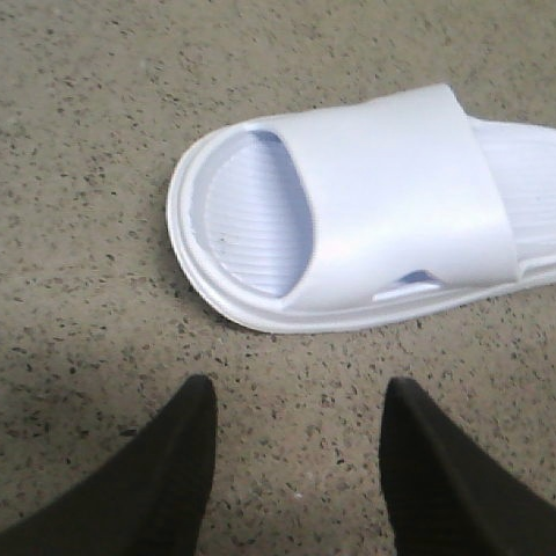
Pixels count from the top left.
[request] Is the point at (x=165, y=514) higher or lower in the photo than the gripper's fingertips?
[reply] In the photo, the point at (x=165, y=514) appears lower than the gripper's fingertips.
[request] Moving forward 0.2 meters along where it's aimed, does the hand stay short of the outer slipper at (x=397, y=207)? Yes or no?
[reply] No.
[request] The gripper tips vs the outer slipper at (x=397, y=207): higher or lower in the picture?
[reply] The gripper tips are lower in the picture.
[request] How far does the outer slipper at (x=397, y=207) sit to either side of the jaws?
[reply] 1.4 inches right or so.
